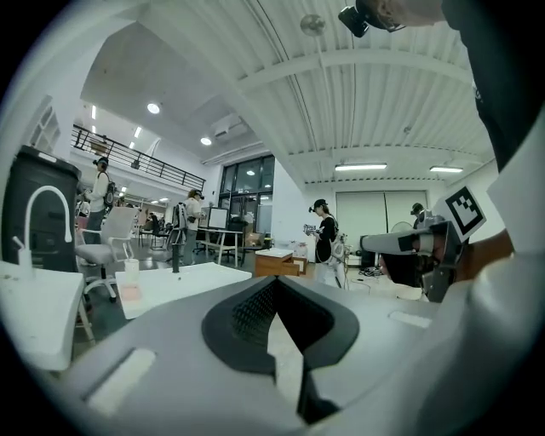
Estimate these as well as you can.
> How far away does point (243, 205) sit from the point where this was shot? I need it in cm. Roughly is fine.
593 centimetres.
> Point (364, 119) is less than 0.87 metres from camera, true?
No.
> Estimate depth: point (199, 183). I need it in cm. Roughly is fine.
636 centimetres.
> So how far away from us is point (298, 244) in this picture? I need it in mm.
3988 millimetres.
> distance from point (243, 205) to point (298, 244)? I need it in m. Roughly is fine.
3.26 metres.
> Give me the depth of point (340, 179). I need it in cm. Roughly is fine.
390 centimetres.
